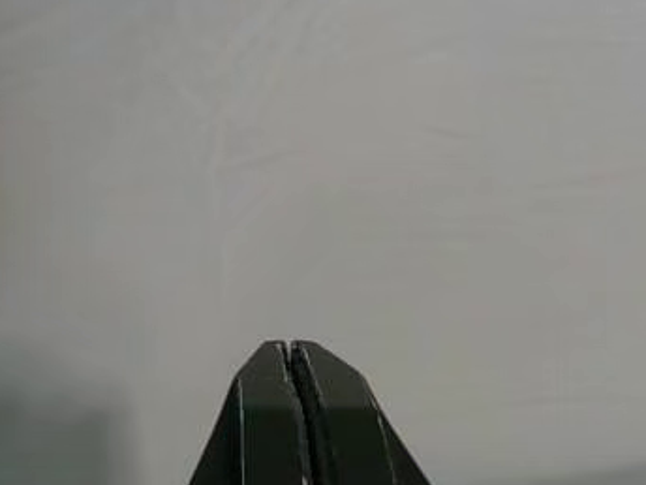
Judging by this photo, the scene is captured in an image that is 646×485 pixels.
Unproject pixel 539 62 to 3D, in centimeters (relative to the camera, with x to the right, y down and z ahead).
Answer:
(9.9, -8.2, 36.9)

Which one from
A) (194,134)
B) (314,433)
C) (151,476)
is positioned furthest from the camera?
(194,134)

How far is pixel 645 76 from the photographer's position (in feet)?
1.193

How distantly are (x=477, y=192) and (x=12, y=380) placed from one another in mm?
217

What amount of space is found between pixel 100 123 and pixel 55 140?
0.075 ft

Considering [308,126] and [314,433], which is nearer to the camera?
[314,433]

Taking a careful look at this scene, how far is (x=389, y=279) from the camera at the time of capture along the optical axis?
328 millimetres

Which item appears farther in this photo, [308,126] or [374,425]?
[308,126]

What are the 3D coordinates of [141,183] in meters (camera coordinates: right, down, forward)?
(-0.082, -0.027, 0.345)

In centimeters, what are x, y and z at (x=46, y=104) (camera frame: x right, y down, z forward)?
(-13.3, -6.6, 35.9)

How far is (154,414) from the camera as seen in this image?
0.310m

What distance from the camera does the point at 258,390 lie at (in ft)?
0.290

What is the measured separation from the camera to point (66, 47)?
37.2 centimetres

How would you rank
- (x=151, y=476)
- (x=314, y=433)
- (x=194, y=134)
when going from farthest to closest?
1. (x=194, y=134)
2. (x=151, y=476)
3. (x=314, y=433)

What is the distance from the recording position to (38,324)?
0.321 m

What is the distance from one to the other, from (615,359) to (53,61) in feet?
0.942

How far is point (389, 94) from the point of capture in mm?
364

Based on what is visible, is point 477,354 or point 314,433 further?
point 477,354

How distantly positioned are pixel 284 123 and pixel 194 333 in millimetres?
107

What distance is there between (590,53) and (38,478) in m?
0.308

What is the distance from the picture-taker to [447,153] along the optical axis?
0.350 meters

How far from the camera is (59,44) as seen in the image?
0.373 metres
